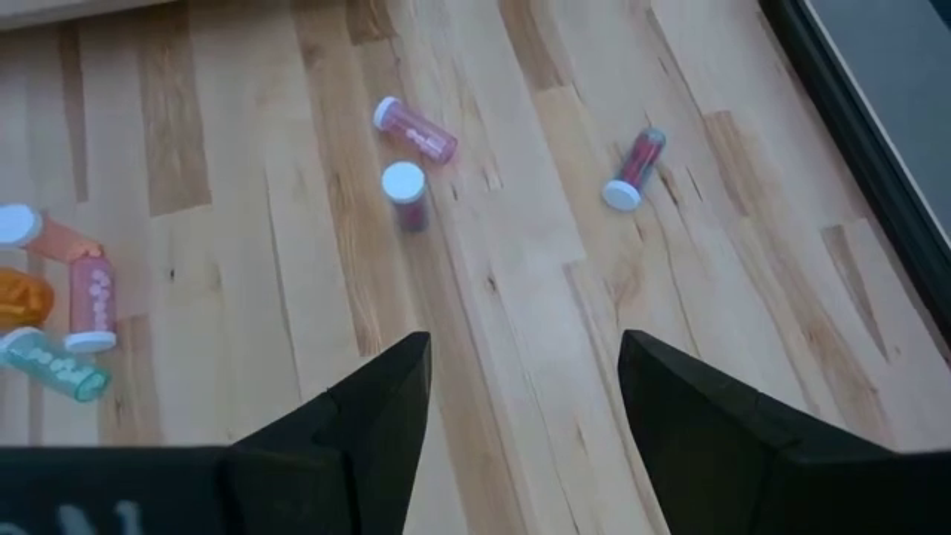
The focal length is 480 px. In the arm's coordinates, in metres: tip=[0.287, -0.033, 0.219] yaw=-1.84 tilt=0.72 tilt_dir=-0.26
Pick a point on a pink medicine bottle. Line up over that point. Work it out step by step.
Pink medicine bottle: pixel (31, 232)
Spot straight below the gripper: (503, 417)
Error right in the picture ≈ -0.290 m
Error up in the picture ≈ 0.104 m
Picture right, in the arm's axes = (cos(yaw), sin(yaw)) = (cos(-1.84), sin(-1.84)) = (-0.266, -0.964)
Picture up, in the arm's axes = (-sin(yaw), cos(yaw)) = (0.964, -0.266)
Move = error right × picture right + error up × picture up = -0.290 × (-0.266, -0.964) + 0.104 × (0.964, -0.266) = (0.177, 0.252) m
Target = tip + move = (0.287, -0.033) + (0.177, 0.252) = (0.464, 0.219) m
Length of the move = √(0.177² + 0.252²) = 0.308 m
Lined up before moving (within 0.02 m)? 0.308 ≥ 0.02, so no
